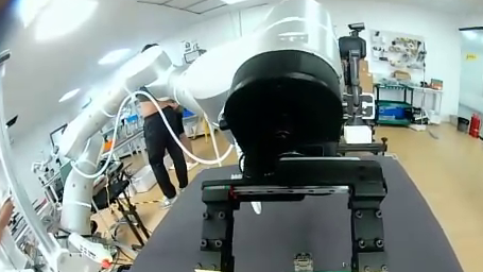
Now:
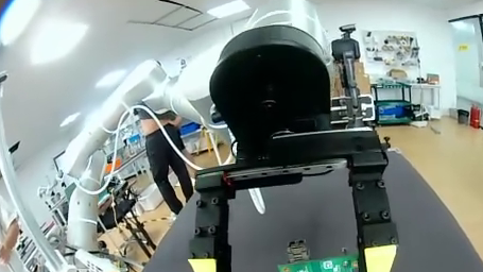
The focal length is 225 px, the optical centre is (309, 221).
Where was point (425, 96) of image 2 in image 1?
[426, 100]
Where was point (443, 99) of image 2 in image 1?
[444, 105]
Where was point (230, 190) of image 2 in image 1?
[236, 203]
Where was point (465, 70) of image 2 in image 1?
[470, 79]
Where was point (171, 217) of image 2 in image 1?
[163, 200]
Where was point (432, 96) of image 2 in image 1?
[434, 101]
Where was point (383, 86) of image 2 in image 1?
[386, 87]
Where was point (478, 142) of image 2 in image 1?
[475, 152]
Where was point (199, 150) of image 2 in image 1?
[195, 134]
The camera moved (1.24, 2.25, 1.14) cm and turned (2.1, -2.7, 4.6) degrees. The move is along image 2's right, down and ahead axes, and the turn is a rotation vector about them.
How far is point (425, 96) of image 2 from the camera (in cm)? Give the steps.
Match in image 1: (426, 100)
Lens distortion: too large to triangulate
Depth by eye ≈ 340.4 cm
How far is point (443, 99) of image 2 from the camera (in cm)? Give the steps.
Match in image 1: (444, 105)
Lens distortion: too large to triangulate
Depth by eye ≈ 345.2 cm
